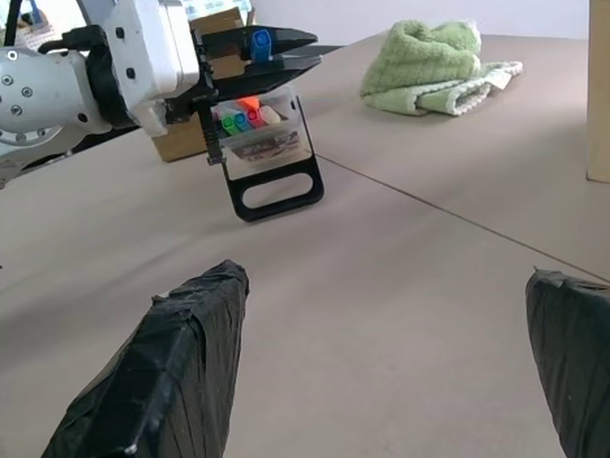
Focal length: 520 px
1. The spot at pixel 374,82 is it farther from camera than the spot at pixel 329,256? True or false?
True.
2. The spot at pixel 394,222 and the spot at pixel 64,375: which of them is farther from the lens? Answer in a sentence.
The spot at pixel 394,222 is more distant.
3. how far is it the spot at pixel 329,256 to the spot at pixel 64,375
(Unit: centimetres) Tell me briefly.
Roughly 18.8 centimetres in a straight line.
4. Find the distance between the spot at pixel 209,128 and the spot at pixel 394,222. (Unit: centimetres) Tell me briefly.
~15.0 centimetres
5. Ranking the spot at pixel 209,128 and the spot at pixel 330,317 by distance from the camera, which comes out farther? Answer in a sentence.
It would be the spot at pixel 209,128.
6. Measure the spot at pixel 330,317 to the spot at pixel 184,63, straight line. (Unit: centimetres) Tell me briefly.
Close to 16.8 centimetres.
